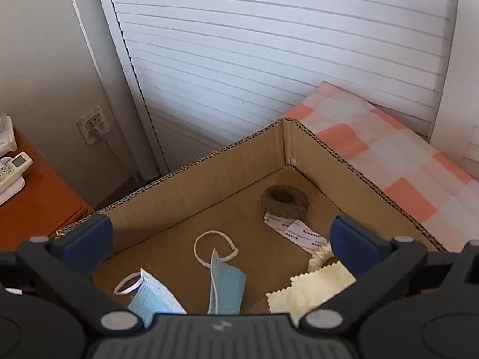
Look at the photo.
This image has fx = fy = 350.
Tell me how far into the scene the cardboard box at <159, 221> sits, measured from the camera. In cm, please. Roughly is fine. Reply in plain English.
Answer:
It's about 32 centimeters away.
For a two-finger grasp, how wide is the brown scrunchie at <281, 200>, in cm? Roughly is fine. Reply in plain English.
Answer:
My estimate is 3 centimeters.
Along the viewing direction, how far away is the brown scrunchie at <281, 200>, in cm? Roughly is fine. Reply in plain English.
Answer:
About 32 centimeters from the camera.
